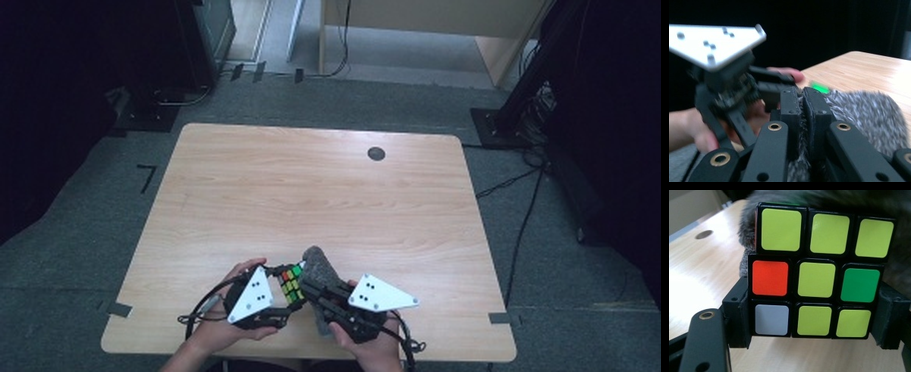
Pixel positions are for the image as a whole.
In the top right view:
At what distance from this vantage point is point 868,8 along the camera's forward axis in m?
1.265

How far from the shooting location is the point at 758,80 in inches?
7.40

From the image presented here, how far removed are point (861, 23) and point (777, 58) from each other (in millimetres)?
755

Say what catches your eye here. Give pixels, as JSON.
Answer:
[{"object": "grey fuzzy cloth", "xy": [864, 114]}]

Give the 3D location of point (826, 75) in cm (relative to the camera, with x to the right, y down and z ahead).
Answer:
(11.2, -4.8, 51.6)

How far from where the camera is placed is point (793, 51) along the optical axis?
1.252 meters

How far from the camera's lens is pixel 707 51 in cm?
11.5

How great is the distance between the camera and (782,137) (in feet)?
0.204

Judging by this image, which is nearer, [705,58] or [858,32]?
[705,58]

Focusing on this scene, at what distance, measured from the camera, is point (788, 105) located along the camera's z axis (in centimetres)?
8.2

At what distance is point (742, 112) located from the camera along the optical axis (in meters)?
0.156

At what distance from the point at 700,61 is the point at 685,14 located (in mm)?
917

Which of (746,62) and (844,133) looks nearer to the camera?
(844,133)

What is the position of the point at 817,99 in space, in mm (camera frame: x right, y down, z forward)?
(14, 5, 87)

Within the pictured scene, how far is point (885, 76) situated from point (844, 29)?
1.136 meters

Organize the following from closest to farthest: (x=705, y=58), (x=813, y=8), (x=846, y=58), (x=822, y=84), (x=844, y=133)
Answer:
1. (x=844, y=133)
2. (x=705, y=58)
3. (x=822, y=84)
4. (x=846, y=58)
5. (x=813, y=8)

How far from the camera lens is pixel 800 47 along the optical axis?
1.277 m

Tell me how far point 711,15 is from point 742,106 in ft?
2.986
